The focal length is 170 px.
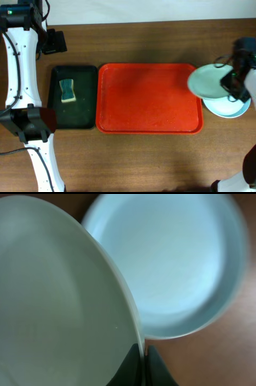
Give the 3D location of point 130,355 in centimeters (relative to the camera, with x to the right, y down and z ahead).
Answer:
(0.1, 2.9, 7.8)

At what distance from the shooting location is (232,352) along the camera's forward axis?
8.85 inches

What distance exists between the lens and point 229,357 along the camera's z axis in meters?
0.226

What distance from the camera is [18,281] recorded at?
0.131 meters

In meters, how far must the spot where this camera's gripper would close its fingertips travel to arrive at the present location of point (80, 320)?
0.048

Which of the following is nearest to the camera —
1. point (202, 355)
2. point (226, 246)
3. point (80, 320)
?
point (80, 320)

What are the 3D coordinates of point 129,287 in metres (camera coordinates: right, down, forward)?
(0.003, -0.004, 0.221)

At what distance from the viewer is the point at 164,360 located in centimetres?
23.3

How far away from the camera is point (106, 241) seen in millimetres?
210

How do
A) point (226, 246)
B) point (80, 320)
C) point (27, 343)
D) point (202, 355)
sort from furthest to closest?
point (202, 355), point (226, 246), point (27, 343), point (80, 320)

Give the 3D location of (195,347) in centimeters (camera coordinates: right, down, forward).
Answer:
(9.2, 7.9, 22.7)

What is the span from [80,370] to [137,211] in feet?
0.584

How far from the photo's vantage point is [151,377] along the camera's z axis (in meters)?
0.060

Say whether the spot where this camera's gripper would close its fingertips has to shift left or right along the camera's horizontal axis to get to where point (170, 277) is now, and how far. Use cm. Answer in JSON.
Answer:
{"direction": "right", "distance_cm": 4.6}

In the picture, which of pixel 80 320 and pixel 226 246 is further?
pixel 226 246

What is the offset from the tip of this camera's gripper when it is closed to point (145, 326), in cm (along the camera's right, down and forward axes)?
(1.4, 1.1, 12.0)

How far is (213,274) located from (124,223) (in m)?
0.128

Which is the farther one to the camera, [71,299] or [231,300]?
[231,300]

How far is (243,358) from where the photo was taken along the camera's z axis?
0.225 m

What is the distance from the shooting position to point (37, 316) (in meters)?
0.131

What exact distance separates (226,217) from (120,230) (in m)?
0.129

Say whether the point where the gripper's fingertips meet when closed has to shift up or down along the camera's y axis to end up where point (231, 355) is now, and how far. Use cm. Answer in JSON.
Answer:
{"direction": "down", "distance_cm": 5.6}

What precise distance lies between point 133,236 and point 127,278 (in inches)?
2.06

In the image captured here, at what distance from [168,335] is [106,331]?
12.0cm

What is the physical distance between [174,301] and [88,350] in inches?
5.31

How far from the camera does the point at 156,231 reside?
8.27 inches

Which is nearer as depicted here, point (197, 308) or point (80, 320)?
point (80, 320)
